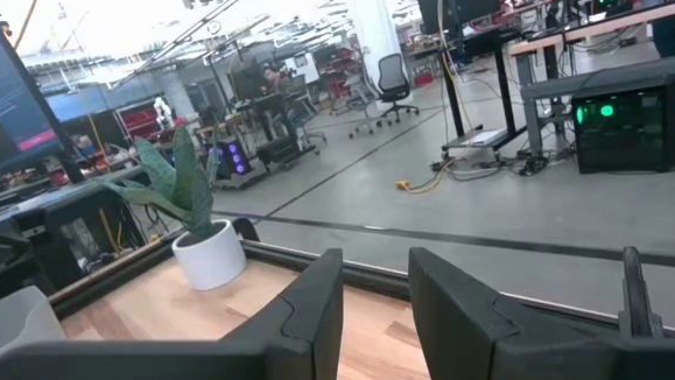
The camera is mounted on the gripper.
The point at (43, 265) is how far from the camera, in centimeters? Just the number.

96.1

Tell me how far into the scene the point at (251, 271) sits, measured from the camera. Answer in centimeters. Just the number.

59.1

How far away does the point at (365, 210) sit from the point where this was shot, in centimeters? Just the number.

312.2

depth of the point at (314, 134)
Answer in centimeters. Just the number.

562.3

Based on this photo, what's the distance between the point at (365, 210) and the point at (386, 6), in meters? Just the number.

3.507

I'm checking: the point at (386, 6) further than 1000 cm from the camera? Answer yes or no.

no

